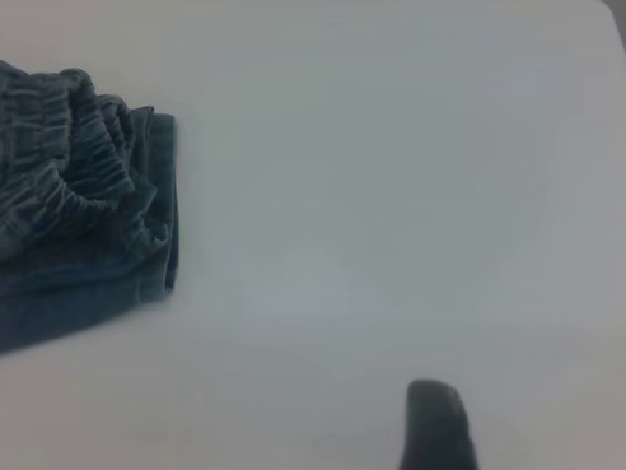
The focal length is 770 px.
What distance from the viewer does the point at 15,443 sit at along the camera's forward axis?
1.557 feet

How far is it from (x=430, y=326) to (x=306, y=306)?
0.086 m

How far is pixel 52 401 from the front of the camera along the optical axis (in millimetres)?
491

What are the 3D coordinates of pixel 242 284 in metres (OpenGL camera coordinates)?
(-0.050, -0.035, -0.543)

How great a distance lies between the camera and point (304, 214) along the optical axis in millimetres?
581

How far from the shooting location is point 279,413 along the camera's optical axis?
1.587ft

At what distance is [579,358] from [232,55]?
1.288 ft

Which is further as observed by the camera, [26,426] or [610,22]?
[610,22]

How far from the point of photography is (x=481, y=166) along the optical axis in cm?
60.9

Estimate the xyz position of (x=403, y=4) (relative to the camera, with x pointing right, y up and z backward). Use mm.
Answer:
(87, 220, -737)

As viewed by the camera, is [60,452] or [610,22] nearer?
[60,452]

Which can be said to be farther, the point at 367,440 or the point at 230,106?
the point at 230,106

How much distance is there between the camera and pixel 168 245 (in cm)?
53.8

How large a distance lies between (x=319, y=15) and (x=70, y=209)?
0.341m

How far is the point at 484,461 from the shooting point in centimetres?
9.8

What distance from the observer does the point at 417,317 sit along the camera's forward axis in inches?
20.66

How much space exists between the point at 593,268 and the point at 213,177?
290mm

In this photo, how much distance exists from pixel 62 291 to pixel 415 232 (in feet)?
0.823

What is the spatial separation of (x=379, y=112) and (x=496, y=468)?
0.567 meters

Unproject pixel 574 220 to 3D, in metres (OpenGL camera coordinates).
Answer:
(0.194, 0.010, -0.576)

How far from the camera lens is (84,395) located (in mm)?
493
